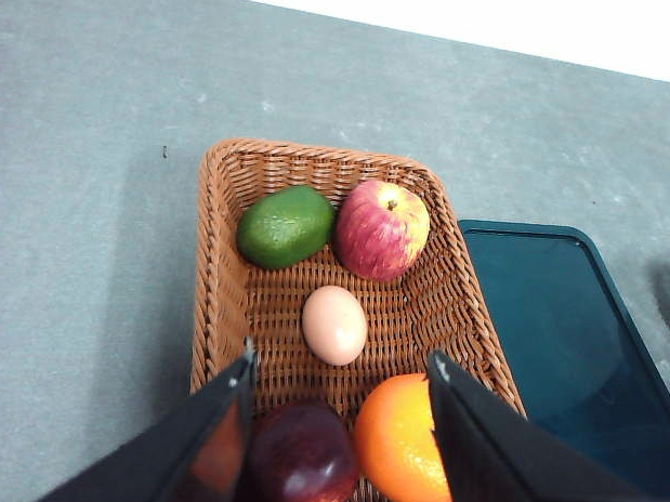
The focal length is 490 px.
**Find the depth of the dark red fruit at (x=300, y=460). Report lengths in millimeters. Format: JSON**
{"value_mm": 250}

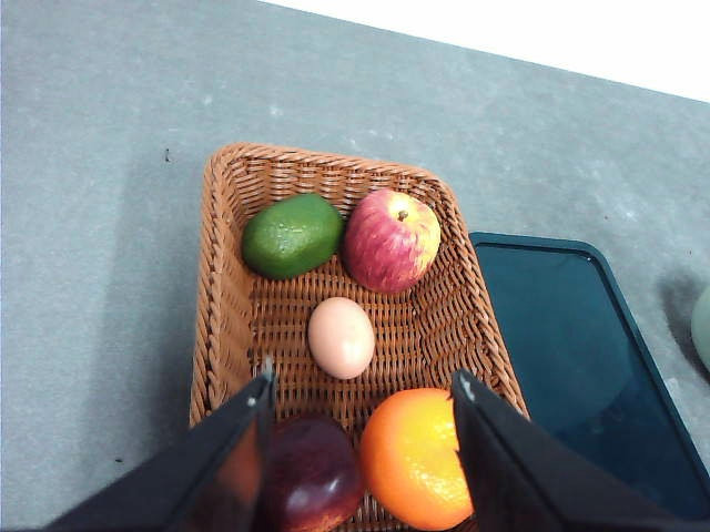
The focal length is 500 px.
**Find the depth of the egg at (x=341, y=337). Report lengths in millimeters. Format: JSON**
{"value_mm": 327}

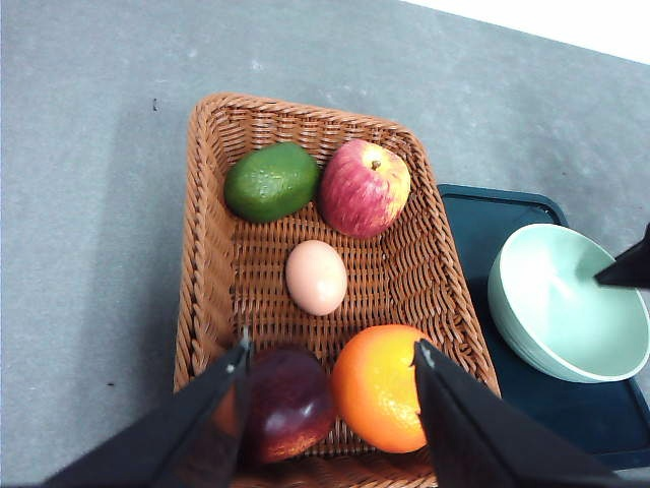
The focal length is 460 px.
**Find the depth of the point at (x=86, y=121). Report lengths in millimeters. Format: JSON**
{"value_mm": 391}

